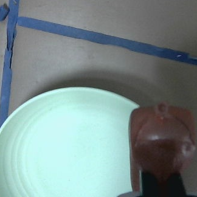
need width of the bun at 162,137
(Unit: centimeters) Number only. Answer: 3.3
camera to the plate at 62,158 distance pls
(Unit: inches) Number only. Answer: 12.3
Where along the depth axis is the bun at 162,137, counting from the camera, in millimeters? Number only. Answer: 139
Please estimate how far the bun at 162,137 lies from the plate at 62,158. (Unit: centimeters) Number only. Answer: 20.6
